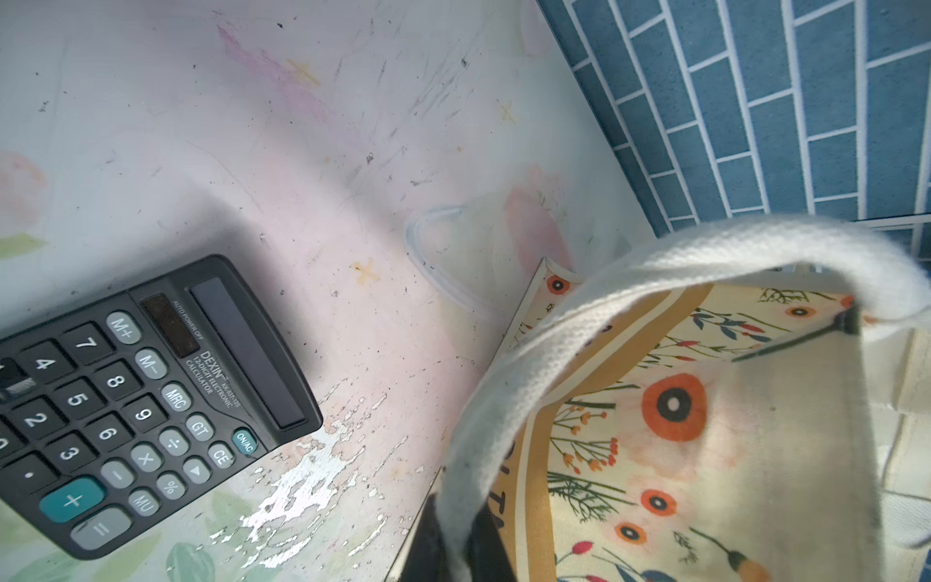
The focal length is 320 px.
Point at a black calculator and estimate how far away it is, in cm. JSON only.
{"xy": [153, 389], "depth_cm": 18.6}
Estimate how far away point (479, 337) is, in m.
0.351
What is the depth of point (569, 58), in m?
0.402
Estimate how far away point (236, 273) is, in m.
0.187
